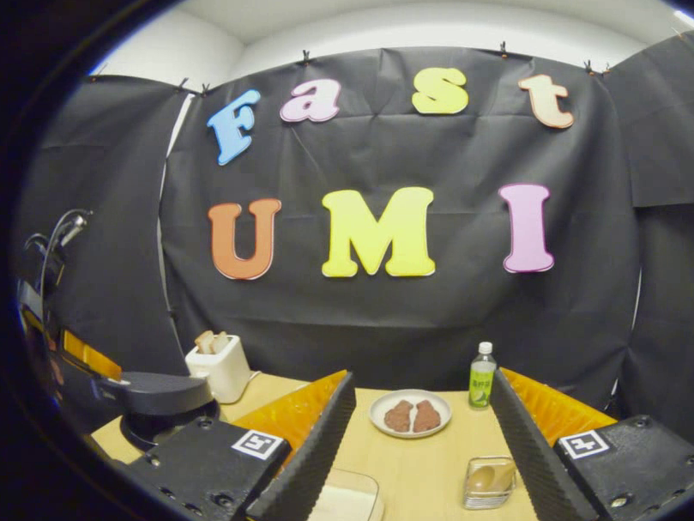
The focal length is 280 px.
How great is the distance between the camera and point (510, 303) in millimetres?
713

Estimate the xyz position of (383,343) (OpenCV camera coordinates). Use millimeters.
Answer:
(104, 295, 823)

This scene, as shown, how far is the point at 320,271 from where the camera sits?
876mm

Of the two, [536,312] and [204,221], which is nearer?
[536,312]

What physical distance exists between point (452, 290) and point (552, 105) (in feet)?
2.907

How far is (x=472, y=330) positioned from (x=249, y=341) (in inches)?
30.62

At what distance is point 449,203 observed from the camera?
0.777 metres

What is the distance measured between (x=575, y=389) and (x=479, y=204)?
83.3 cm

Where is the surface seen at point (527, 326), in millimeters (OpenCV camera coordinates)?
(546, 237, 695)

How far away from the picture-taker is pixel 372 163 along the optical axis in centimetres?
83.9

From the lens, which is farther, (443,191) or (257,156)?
(257,156)

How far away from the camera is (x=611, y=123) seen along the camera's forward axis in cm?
55.0

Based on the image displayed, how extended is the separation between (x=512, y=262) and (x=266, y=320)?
0.838 metres

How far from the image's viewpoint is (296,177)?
0.891 m

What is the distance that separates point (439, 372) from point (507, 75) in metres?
1.278

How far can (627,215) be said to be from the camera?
556 millimetres

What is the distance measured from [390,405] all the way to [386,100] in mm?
1083

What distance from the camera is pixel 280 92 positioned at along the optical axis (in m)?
0.880

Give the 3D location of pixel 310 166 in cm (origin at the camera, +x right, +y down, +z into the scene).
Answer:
(-13.9, -35.2, 87.9)

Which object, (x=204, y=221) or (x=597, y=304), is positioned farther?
(x=204, y=221)

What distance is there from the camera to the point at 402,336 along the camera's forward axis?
0.805 meters
